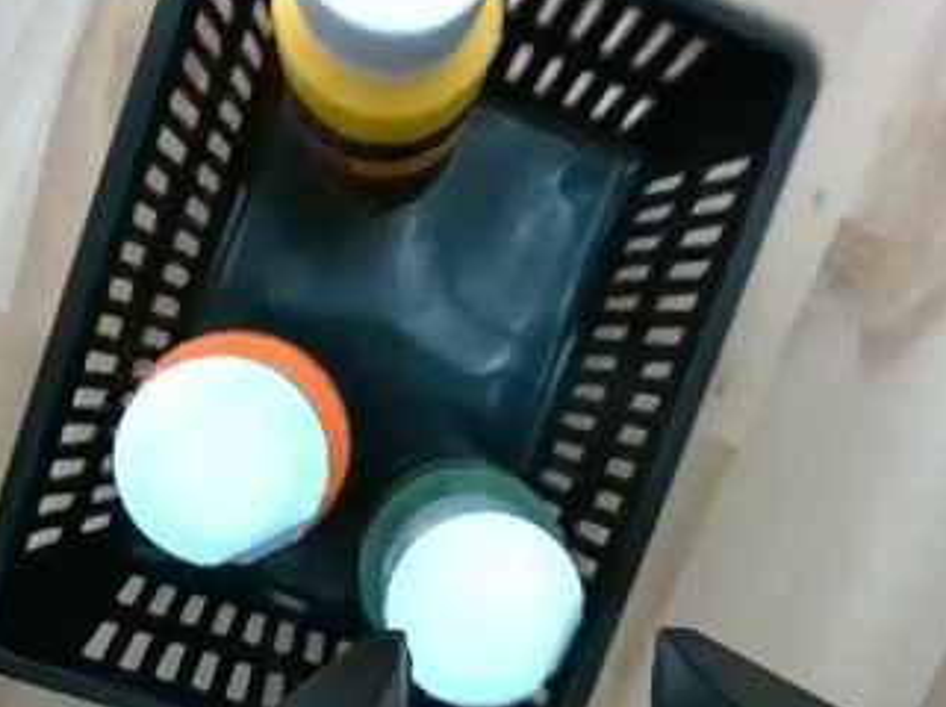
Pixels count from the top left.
In the end effector frame, what up/down move lines me up with the black slotted plastic basket at (691, 178)? A rough figure will do.
Up by 2 inches
Camera distance of the black slotted plastic basket at (691, 178)? A rough figure will do.
Around 8 inches
If the jaws kept going straight ahead, would they pass within 0.75 inches of the white cap at (228, 449)? Return a boolean.
False
Is the black slotted plastic basket at (691, 178) positioned to the left or right of the gripper in this frame?
Right
Please tell me the depth of the white cap at (228, 449) as seen from the camera. A rough figure will do.
Around 5 inches
